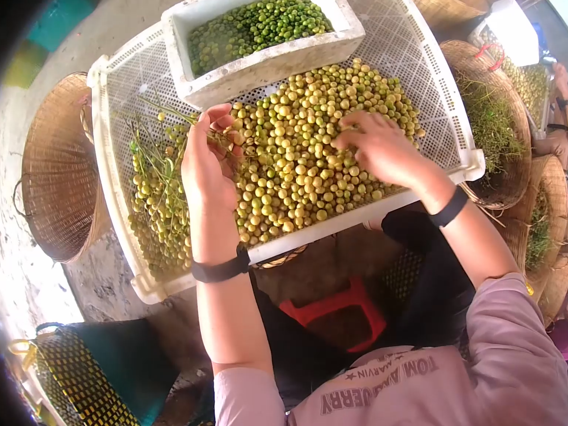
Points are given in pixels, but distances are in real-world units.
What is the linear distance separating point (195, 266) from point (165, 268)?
0.751 ft

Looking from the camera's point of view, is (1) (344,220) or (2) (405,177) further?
(1) (344,220)

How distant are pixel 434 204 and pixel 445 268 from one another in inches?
13.31

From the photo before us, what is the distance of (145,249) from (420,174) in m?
0.528

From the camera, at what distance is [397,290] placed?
0.806m

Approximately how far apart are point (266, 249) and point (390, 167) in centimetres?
24.1

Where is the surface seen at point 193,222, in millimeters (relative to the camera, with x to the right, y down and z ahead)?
(-102, 9, 239)

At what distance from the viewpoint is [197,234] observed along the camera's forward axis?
0.239 m

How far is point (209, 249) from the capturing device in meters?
0.239

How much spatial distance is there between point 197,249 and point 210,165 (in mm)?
93

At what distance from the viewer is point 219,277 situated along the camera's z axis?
254 millimetres

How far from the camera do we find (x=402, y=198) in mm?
382

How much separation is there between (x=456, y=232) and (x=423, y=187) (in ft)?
0.273

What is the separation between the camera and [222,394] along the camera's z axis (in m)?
0.217

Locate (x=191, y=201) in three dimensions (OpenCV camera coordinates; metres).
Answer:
(-0.101, -0.013, 0.234)

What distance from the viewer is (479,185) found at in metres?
0.570

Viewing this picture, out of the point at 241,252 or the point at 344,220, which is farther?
the point at 344,220

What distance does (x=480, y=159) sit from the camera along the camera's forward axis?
354mm

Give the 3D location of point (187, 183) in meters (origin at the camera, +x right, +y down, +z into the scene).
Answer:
(-0.105, -0.032, 0.229)

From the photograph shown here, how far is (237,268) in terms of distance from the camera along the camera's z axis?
26.7 cm
